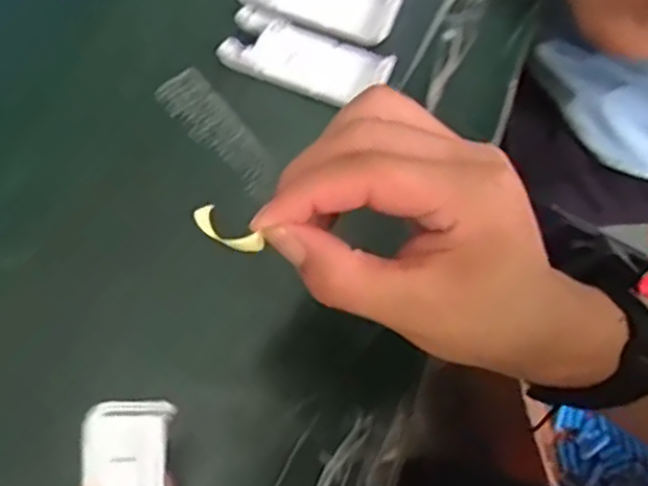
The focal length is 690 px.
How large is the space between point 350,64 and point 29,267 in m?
0.240

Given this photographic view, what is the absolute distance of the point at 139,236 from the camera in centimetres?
41.8

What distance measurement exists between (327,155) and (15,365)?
9.18 inches

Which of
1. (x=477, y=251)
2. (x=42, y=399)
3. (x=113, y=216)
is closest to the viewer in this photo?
(x=477, y=251)

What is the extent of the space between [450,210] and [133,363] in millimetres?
234

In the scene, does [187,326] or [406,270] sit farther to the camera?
[187,326]

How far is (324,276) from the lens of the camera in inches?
10.22

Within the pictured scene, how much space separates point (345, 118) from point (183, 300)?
0.627 feet

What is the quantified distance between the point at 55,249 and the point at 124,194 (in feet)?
0.176

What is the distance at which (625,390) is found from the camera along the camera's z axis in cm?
32.4

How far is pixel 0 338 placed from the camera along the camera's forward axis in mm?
375

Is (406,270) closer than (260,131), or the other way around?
(406,270)

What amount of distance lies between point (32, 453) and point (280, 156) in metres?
0.223

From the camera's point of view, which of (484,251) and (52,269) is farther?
(52,269)

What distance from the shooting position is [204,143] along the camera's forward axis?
1.389 ft

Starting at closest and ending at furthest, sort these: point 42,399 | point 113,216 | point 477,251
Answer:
1. point 477,251
2. point 42,399
3. point 113,216

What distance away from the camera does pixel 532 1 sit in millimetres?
505

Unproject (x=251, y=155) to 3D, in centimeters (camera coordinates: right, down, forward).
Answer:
(-4.7, -5.4, 42.4)

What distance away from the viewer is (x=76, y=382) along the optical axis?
38.8 centimetres

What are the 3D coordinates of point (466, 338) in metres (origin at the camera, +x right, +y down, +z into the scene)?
(0.053, 0.037, 0.279)

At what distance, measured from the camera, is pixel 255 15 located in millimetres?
454

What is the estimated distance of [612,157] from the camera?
0.652 m

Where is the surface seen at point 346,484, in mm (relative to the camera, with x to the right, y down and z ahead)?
(9, 124, 360)
